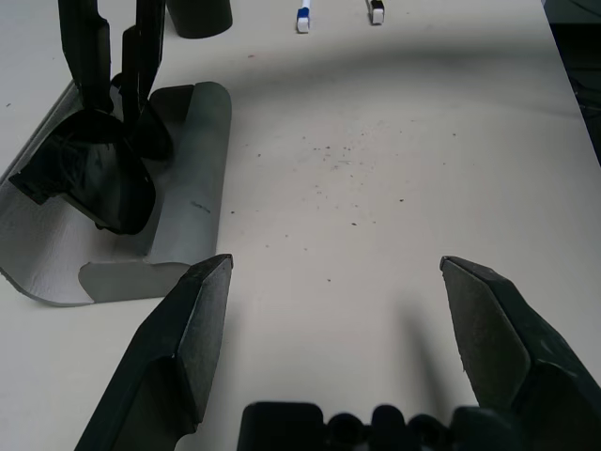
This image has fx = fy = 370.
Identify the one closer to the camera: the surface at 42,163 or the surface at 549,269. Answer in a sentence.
Of the surface at 549,269 and the surface at 42,163, the one nearer the lens is the surface at 42,163.
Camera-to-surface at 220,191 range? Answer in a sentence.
The camera is separated from the surface at 220,191 by 20.0 cm.
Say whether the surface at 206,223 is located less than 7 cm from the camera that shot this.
no
